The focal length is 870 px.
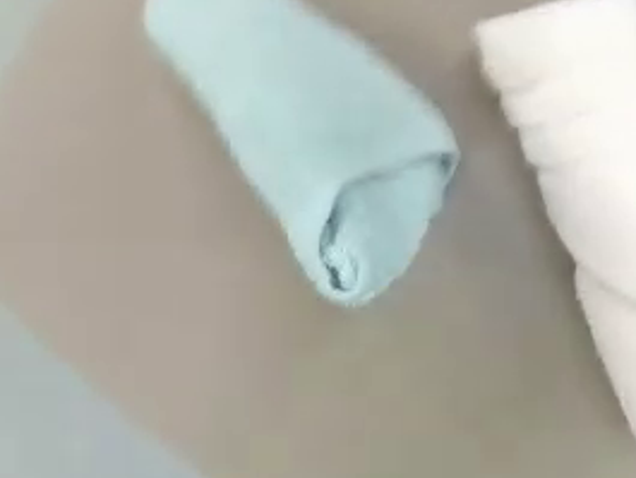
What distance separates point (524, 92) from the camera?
373 millimetres

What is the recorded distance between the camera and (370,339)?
45.8 centimetres

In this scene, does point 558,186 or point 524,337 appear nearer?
point 558,186

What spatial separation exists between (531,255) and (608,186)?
85mm

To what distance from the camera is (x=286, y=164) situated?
0.926 ft

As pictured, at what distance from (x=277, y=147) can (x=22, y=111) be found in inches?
10.33

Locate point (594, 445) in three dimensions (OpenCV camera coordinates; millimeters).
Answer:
(146, 111, 438)

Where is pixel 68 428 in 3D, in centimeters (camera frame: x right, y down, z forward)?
(-44.4, 32.8, 146.3)

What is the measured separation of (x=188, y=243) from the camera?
0.476 meters

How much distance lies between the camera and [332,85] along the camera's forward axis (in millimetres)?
334

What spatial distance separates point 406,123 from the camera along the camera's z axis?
13.73 inches

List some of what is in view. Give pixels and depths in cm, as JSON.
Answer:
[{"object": "pink rolled towel", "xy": [632, 219], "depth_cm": 35.6}, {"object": "mint cone-folded towel", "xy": [313, 123], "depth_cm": 29.7}]

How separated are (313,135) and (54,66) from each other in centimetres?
25.6

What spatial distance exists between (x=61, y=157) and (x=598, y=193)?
30.0cm

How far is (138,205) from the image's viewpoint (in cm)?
48.1

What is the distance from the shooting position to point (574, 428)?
43.9 cm

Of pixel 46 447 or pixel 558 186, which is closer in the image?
pixel 558 186

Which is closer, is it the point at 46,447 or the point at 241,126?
the point at 241,126
